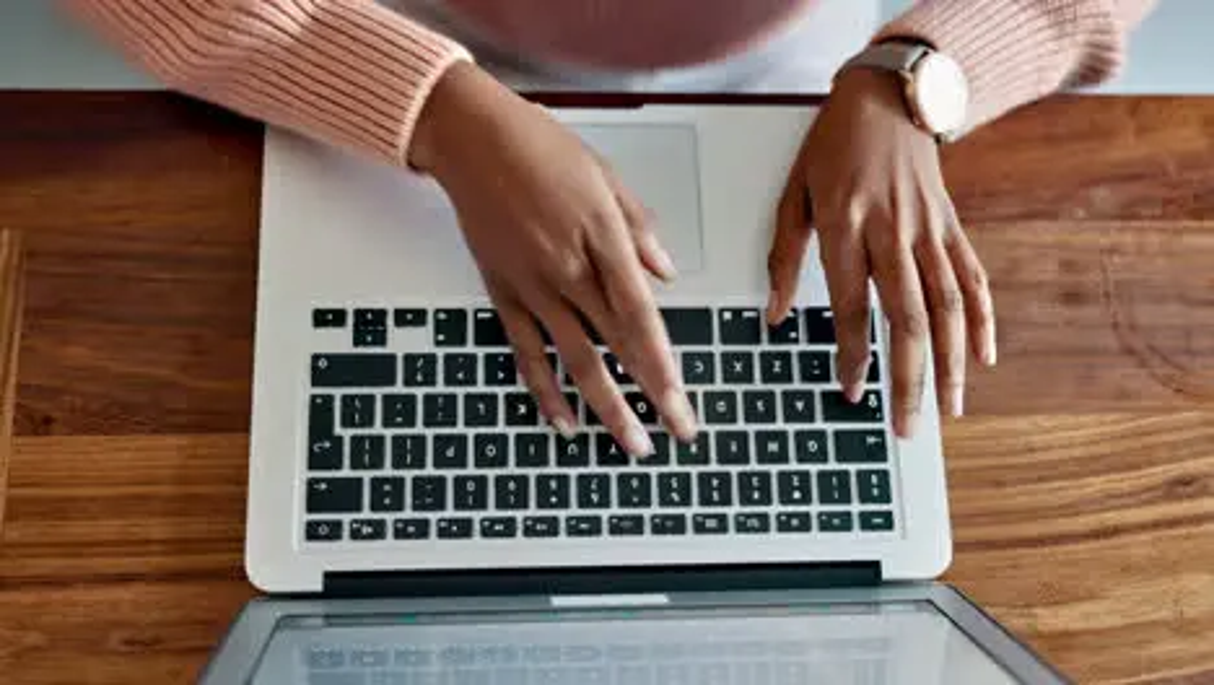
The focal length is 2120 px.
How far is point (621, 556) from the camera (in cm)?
97.0
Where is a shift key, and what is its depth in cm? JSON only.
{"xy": [354, 369], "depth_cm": 98.5}
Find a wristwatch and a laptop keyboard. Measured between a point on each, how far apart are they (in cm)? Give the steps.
Wristwatch: at (922, 84), depth ≈ 102.4 cm
Laptop keyboard: at (587, 483), depth ≈ 97.5 cm
Gap in the image plane ≈ 24.9 cm
Depth gap = 102.4 − 97.5 = 4.9 cm
Distance = √(gap in the image plane² + depth gap²) = √(24.9² + 4.9²) = 25.4 cm
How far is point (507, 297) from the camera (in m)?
0.994
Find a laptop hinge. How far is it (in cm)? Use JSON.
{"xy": [600, 582], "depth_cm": 97.1}
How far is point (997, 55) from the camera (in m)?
1.041
